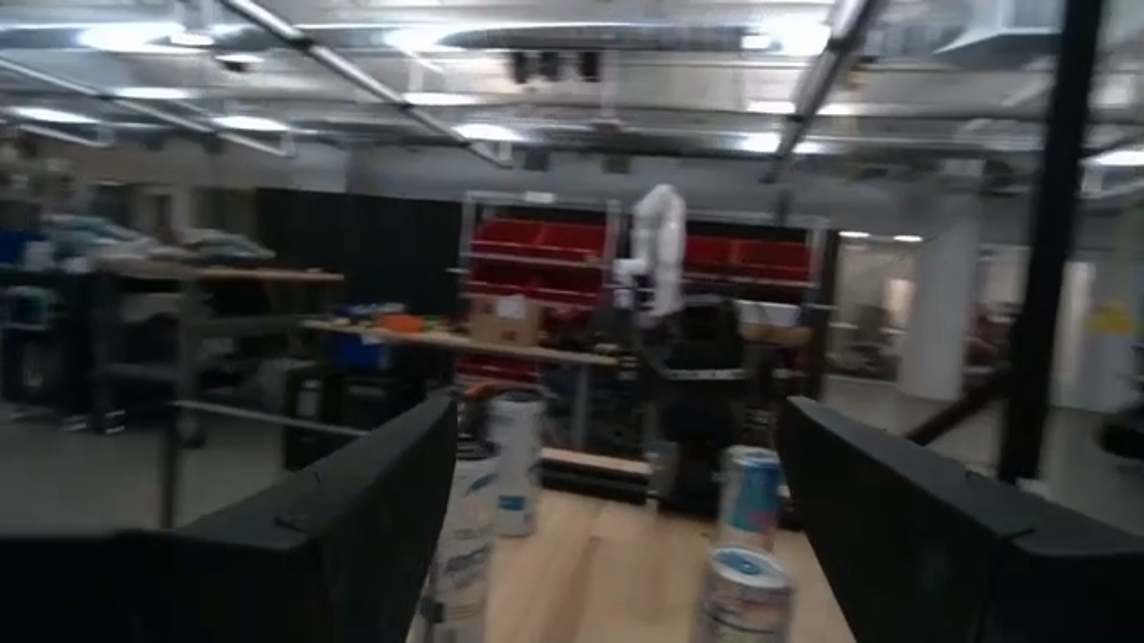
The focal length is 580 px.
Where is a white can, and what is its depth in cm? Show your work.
Position in the image: (519, 404)
Edge pixels: (516, 390), (516, 534)
Apparent span = 534 − 390 = 144 px
Physical span ≈ 15.9 cm
Depth = focal length × physical span / apparent span = 580 × 15.9 / 144 = 64.0 cm
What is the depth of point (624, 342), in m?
3.17
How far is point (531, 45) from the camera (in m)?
3.62
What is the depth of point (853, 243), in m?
4.58
